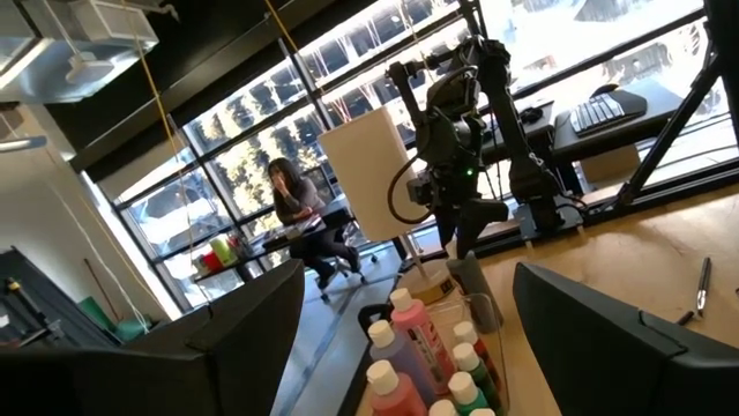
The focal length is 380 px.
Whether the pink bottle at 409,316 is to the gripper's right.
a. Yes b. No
a
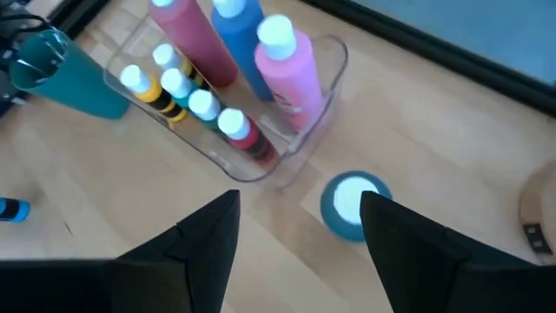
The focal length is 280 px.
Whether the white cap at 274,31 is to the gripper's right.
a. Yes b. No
b
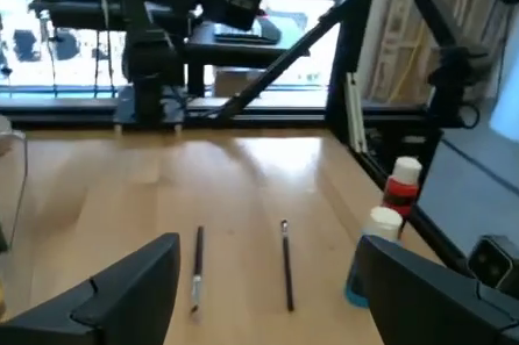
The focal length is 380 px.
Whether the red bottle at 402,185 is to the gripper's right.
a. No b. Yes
b
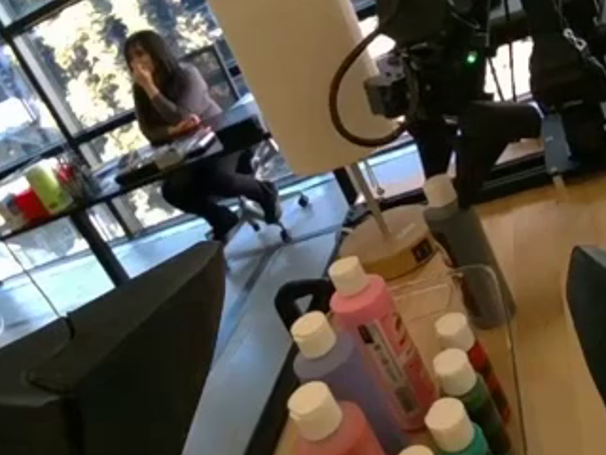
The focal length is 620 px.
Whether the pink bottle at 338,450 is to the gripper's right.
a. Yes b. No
b
